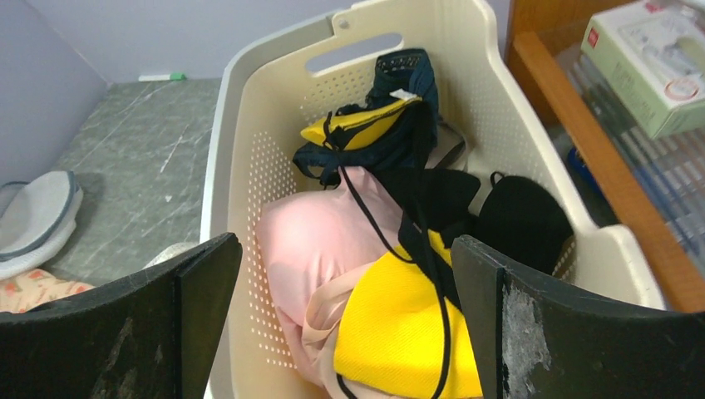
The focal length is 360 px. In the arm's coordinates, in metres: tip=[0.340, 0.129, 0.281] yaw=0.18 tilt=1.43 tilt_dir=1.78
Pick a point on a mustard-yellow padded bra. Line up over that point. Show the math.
Mustard-yellow padded bra: pixel (407, 341)
Spot straight below the gripper: (406, 331)
Offset right in the picture: about 0.001 m
Offset up in the picture: about -0.007 m
Picture right, in the arm's axes = (cos(yaw), sin(yaw)) = (cos(0.18), sin(0.18)) = (0.984, 0.179)
Picture up, in the arm's axes = (-sin(yaw), cos(yaw)) = (-0.179, 0.984)
Move = offset right * picture right + offset up * picture up = 0.001 * (0.984, 0.179) + (-0.007) * (-0.179, 0.984) = (0.002, -0.007) m
New position = tip + move = (0.340, 0.129) + (0.002, -0.007) = (0.342, 0.122) m
Distance to move = sqrt(0.002^2 + (-0.007)^2) = 0.007 m
Lined up to begin with (within 0.02 m)? 0.007 < 0.02, so yes
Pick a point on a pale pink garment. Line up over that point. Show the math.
Pale pink garment: pixel (308, 241)
Spot straight below the gripper: (406, 331)
Offset right in the picture: about -0.073 m
Offset up in the picture: about 0.071 m
Picture right, in the arm's axes = (cos(yaw), sin(yaw)) = (cos(0.18), sin(0.18)) = (0.984, 0.179)
Picture up, in the arm's axes = (-sin(yaw), cos(yaw)) = (-0.179, 0.984)
Move = offset right * picture right + offset up * picture up = -0.073 * (0.984, 0.179) + 0.071 * (-0.179, 0.984) = (-0.085, 0.057) m
New position = tip + move = (0.340, 0.129) + (-0.085, 0.057) = (0.255, 0.186) m
Distance to move = sqrt((-0.085)^2 + 0.057^2) = 0.102 m
Lined up to begin with (within 0.02 m)? 0.102 >= 0.02, so no
